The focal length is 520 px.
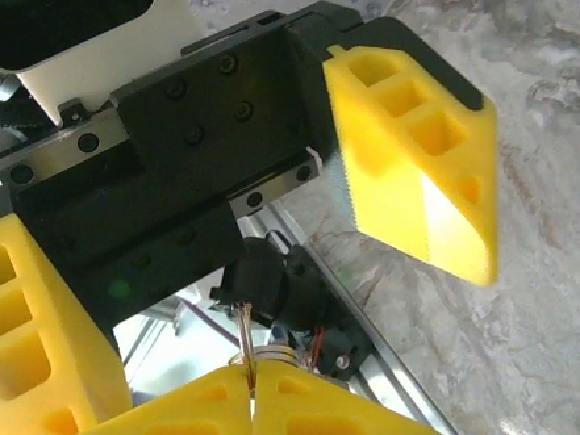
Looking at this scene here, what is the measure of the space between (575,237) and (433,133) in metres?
0.353

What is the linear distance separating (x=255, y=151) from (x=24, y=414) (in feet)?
0.321

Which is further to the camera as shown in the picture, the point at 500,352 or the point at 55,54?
the point at 500,352

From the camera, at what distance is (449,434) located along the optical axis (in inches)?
17.39

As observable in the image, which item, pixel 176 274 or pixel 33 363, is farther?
pixel 176 274

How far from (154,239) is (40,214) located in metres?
0.034

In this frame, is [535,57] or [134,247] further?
[535,57]

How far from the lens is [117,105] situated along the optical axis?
131 mm

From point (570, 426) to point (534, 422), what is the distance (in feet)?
0.079

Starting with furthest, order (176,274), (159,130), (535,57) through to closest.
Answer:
1. (535,57)
2. (176,274)
3. (159,130)

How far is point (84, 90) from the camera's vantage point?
0.138 metres

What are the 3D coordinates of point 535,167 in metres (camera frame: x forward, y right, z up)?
(0.462, 0.213, 0.044)

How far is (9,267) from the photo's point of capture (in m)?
0.111

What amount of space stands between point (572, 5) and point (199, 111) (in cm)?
47.9

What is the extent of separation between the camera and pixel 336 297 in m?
0.594

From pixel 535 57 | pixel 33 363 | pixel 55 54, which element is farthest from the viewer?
pixel 535 57

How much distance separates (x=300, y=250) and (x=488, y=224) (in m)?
0.569

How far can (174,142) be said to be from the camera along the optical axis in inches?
5.69

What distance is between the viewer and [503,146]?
49.6 cm

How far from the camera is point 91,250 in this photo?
0.150 meters

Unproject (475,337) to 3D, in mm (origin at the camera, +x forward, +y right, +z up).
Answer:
(453, 156, -101)

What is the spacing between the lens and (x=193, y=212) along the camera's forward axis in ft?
0.525

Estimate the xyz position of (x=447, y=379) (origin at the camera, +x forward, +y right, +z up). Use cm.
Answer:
(46.0, 13.5, -13.9)
